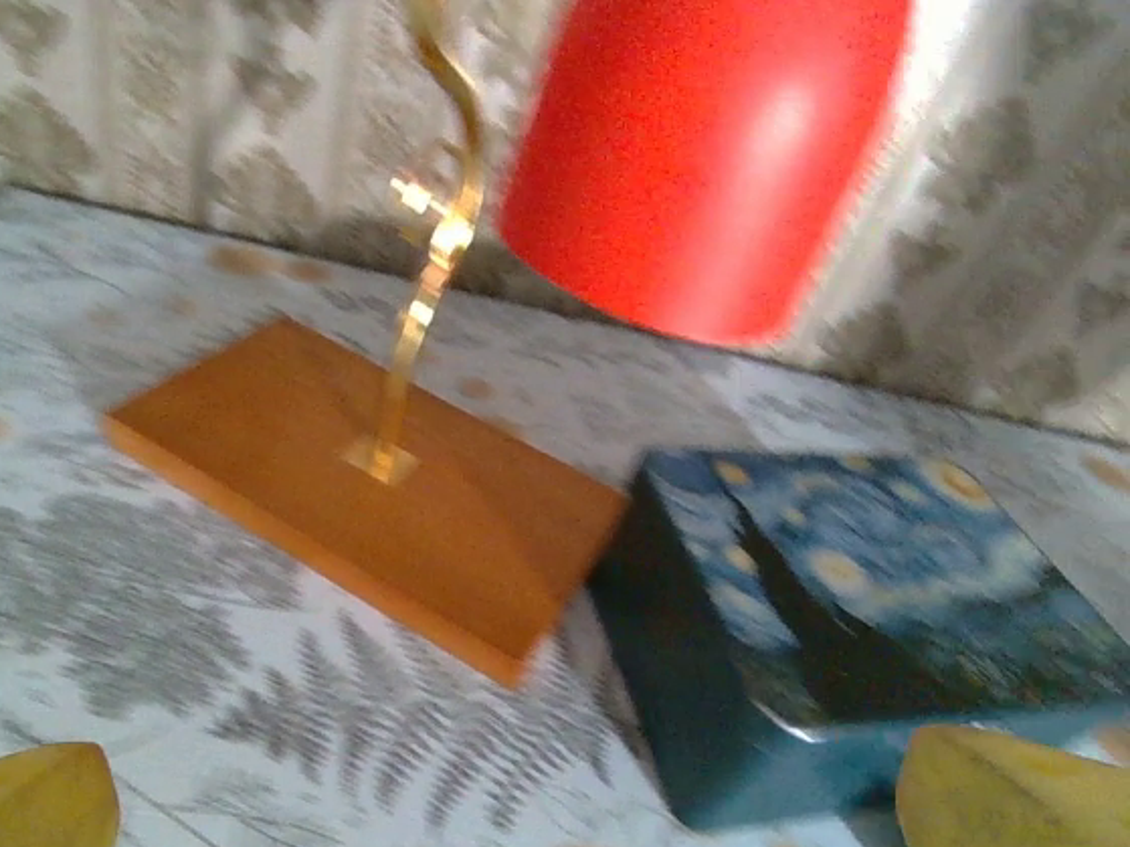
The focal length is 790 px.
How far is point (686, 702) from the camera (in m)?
0.27
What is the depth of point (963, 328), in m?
0.55
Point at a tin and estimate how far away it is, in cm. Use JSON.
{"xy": [868, 627], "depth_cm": 26.9}
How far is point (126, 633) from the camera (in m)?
0.28
